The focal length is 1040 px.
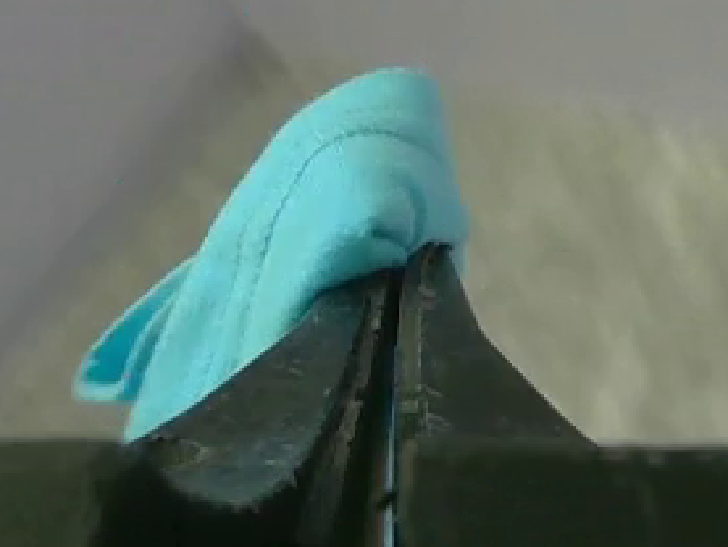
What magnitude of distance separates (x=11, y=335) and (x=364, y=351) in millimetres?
839

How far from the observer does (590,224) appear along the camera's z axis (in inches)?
27.12

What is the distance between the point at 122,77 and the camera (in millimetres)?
929

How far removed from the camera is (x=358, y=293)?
12.2cm

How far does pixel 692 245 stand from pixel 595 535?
2.125 ft

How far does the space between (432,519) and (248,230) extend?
0.126 meters

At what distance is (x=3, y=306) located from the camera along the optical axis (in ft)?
2.968

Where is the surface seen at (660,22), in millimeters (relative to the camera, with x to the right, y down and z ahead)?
(194, -163, 650)

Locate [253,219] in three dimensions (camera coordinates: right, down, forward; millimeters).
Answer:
(-16, -8, 157)

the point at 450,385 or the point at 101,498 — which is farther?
the point at 450,385

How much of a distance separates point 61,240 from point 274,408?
88.0 centimetres

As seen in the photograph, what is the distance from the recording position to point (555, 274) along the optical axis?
679 mm

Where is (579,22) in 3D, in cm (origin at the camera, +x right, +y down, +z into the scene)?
(15.0, -17.5, 69.9)

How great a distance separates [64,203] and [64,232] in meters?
0.026

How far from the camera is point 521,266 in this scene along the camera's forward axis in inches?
27.35

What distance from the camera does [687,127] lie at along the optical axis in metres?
0.700

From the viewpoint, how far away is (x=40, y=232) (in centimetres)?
91.1

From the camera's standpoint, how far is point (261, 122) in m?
0.892

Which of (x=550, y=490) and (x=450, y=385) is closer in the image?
(x=550, y=490)

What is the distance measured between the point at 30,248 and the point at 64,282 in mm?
54
